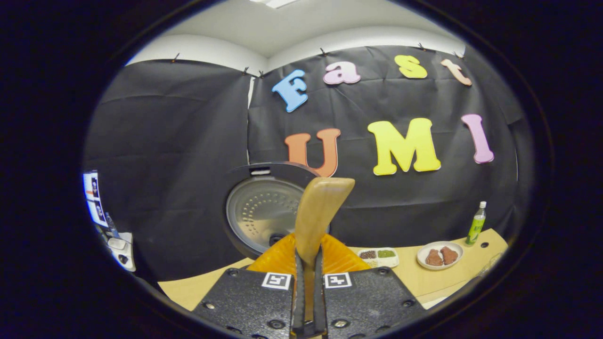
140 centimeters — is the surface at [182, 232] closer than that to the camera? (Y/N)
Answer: Y
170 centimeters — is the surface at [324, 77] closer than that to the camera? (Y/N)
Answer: Y
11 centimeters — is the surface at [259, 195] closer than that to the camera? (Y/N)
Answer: N
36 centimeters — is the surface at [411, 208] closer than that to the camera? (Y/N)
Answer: N
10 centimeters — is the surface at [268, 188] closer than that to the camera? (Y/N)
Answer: N
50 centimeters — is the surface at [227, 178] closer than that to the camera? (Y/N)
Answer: Y
